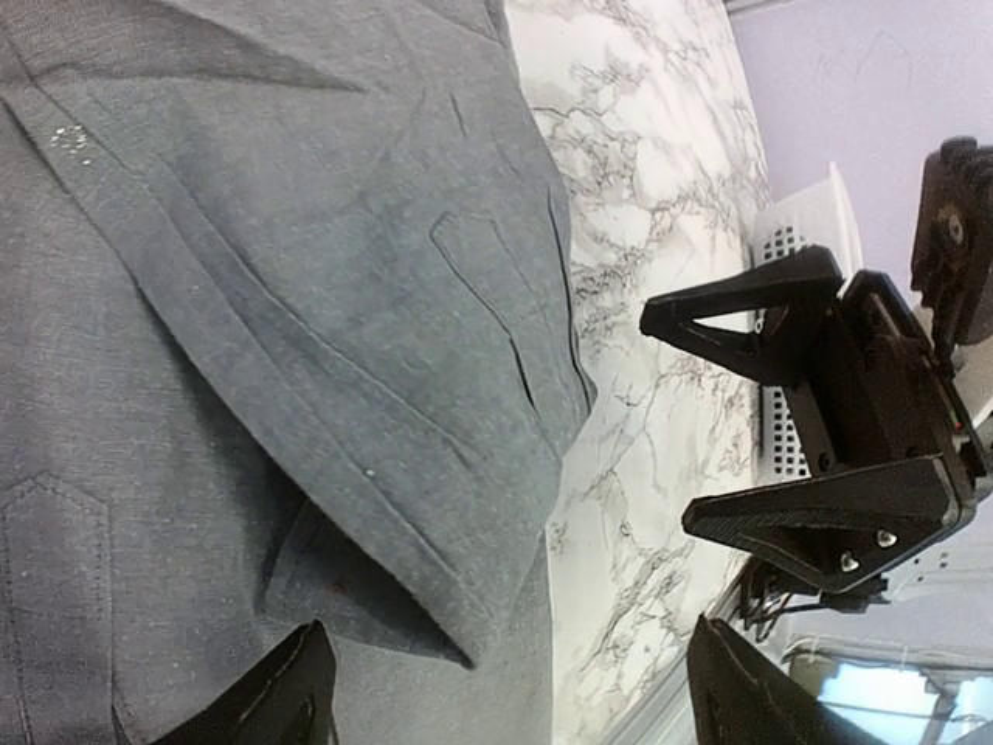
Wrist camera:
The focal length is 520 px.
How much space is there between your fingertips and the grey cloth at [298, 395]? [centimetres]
6.9

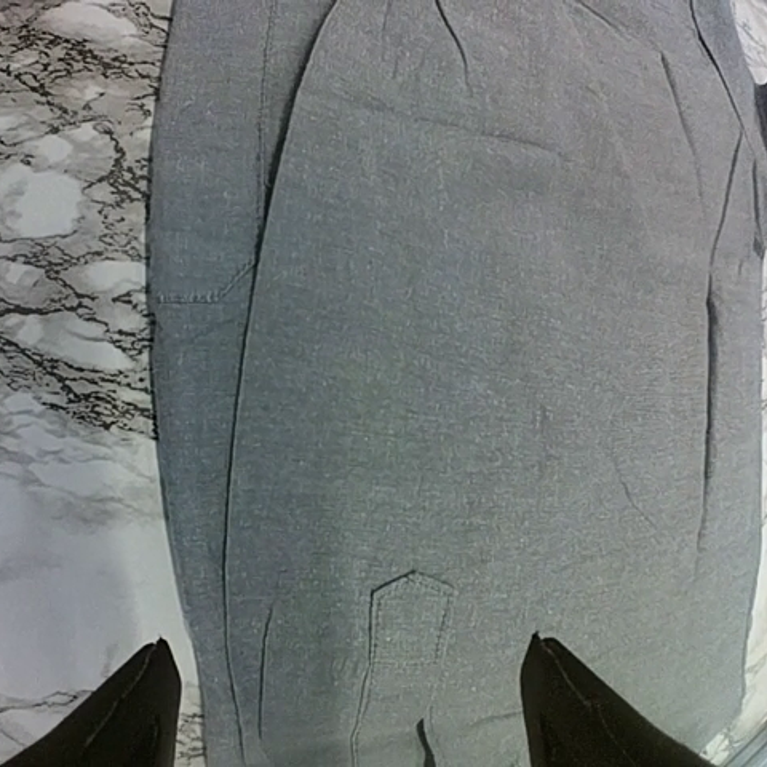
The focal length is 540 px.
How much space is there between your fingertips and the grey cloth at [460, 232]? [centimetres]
14.8

